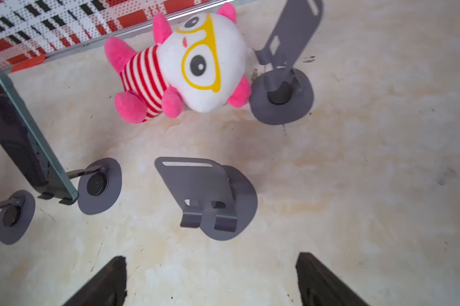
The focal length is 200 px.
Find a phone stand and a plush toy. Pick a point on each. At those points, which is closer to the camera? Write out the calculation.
Phone stand: pixel (215, 195), depth ~ 16.8 cm
Plush toy: pixel (189, 70), depth ~ 23.4 cm
Compare the depths: 16.8 < 23.4
Closer to the camera: phone stand
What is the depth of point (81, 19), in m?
0.448
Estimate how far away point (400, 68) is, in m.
0.237
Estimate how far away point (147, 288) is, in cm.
24.2
